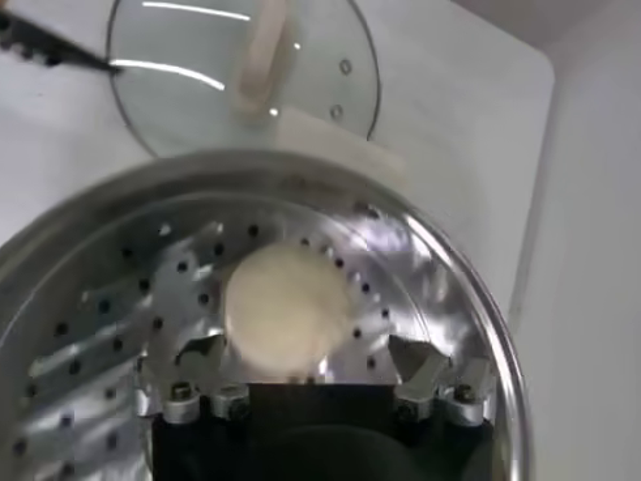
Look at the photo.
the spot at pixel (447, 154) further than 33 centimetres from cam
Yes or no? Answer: yes
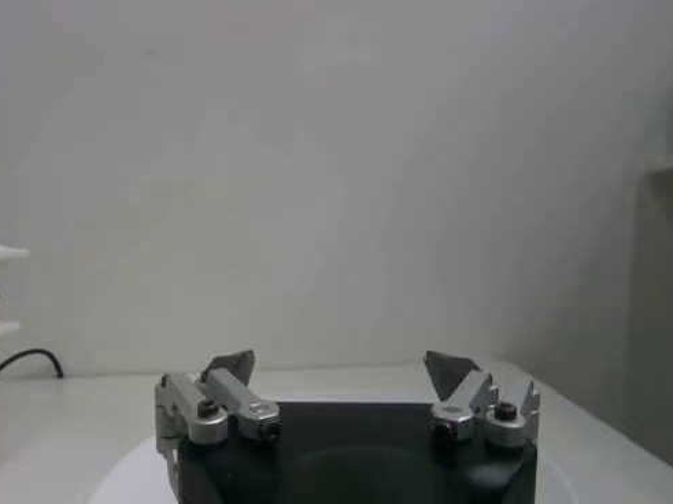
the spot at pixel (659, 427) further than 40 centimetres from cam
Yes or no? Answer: yes
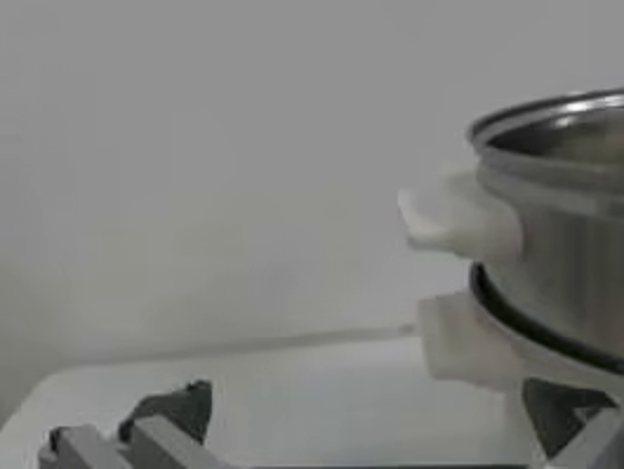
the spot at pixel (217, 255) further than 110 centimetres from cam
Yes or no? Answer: no
